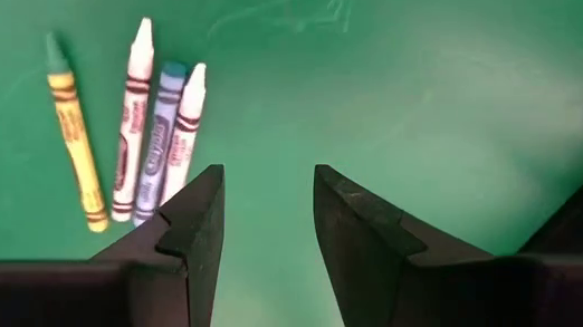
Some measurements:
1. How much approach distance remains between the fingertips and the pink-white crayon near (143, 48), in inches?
1.3 in along the approach axis.
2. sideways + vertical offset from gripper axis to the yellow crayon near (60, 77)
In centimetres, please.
It's 7.8 cm left and 2.5 cm up.
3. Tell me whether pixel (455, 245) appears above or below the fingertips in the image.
Pixel (455, 245) appears below the fingertips in the image.
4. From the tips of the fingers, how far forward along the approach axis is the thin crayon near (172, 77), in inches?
About 1.4 in.
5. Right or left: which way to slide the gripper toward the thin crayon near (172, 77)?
That's left.
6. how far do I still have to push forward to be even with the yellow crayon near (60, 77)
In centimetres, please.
3.5 cm.
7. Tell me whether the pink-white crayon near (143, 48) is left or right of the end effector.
Left, no doubt.
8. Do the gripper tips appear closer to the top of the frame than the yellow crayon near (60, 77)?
No.
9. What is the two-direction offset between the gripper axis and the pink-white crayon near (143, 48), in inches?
You'd move 1.8 in left and 1.4 in up.
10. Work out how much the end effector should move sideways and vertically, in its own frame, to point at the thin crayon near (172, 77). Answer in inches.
It's 1.4 in left and 1.0 in up in the gripper's frame.
